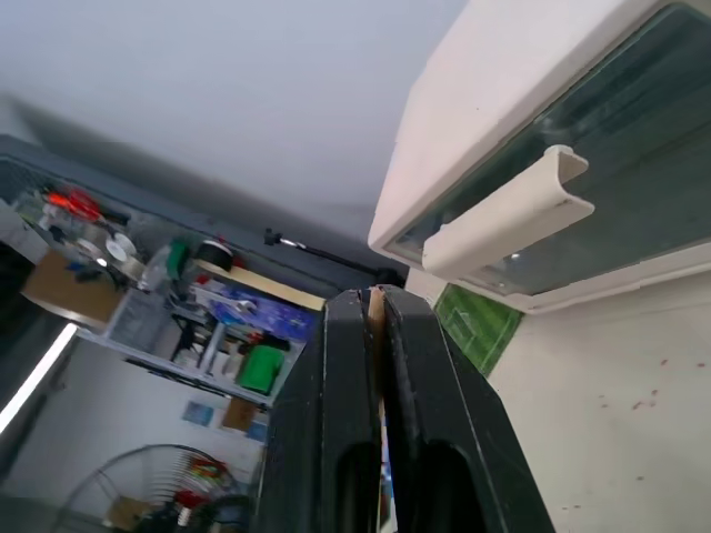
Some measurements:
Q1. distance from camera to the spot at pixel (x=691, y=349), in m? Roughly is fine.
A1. Somewhere near 0.27 metres.

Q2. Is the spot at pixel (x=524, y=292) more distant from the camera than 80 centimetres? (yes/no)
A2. no

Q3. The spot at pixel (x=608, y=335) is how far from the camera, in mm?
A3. Roughly 341 millimetres from the viewpoint.

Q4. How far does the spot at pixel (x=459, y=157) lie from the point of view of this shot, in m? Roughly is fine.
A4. The depth is 0.24 metres.

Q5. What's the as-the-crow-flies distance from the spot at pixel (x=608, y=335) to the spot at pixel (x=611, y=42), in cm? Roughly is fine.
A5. About 25 centimetres apart.

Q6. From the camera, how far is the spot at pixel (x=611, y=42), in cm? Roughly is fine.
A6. 17 centimetres.

